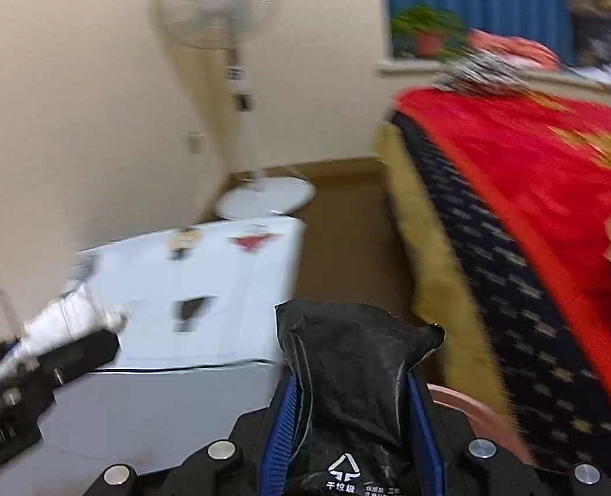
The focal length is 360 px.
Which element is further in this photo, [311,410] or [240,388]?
[240,388]

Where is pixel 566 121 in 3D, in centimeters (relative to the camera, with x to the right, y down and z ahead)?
(53.4, -29.3, 58.2)

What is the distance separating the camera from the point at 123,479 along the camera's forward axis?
6.0cm

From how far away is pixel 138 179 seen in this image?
94.7 centimetres

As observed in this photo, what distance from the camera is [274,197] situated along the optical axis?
4.656ft

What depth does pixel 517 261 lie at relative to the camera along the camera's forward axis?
0.28 metres

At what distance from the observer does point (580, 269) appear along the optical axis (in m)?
0.22

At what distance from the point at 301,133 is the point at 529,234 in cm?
137.9

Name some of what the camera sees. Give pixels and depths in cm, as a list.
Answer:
- black snack wrapper [351, 381]: 11.3 cm

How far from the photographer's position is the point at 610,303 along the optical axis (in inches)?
7.28

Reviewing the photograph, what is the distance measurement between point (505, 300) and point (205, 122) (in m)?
1.45

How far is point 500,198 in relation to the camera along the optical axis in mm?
343

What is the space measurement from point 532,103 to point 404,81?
2.529ft

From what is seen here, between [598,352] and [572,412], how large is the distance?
0.04 meters

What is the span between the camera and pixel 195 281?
51.1 centimetres

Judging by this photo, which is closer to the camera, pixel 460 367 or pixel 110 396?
pixel 110 396

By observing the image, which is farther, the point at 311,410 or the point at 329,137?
the point at 329,137

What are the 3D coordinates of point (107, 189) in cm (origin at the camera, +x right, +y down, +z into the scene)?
(-49.6, -16.0, 79.8)
